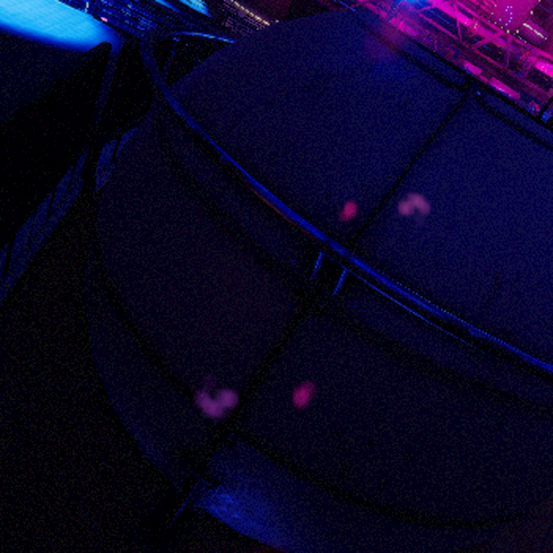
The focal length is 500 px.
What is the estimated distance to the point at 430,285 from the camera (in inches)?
160

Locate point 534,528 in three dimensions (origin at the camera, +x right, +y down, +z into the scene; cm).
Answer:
(431, 420, 786)

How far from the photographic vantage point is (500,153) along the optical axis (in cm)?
436

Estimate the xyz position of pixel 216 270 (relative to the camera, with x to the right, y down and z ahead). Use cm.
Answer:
(-50, -5, 452)

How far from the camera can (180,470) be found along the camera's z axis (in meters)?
5.24

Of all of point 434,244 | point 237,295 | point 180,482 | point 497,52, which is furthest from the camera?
point 497,52

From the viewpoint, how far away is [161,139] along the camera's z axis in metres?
5.38

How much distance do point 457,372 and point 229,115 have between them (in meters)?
3.16

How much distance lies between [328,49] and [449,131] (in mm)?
1535

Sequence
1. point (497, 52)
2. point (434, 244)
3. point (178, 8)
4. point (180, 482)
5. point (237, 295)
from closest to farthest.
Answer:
point (434, 244), point (237, 295), point (180, 482), point (178, 8), point (497, 52)

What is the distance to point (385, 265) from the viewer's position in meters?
4.10

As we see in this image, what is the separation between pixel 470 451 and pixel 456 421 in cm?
38

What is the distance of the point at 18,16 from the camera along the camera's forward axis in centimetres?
1429

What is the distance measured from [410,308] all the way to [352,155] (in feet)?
4.93

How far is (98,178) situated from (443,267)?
306 inches

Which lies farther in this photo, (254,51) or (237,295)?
(254,51)

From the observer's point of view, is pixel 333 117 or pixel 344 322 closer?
pixel 344 322

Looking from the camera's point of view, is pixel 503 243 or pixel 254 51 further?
pixel 254 51

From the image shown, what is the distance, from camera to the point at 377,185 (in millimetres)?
4211

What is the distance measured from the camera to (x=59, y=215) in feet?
28.2

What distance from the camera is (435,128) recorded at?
14.3 ft

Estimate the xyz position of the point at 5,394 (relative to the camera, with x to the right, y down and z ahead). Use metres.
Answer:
(-3.00, 1.34, 6.00)

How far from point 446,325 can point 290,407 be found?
1.58 meters
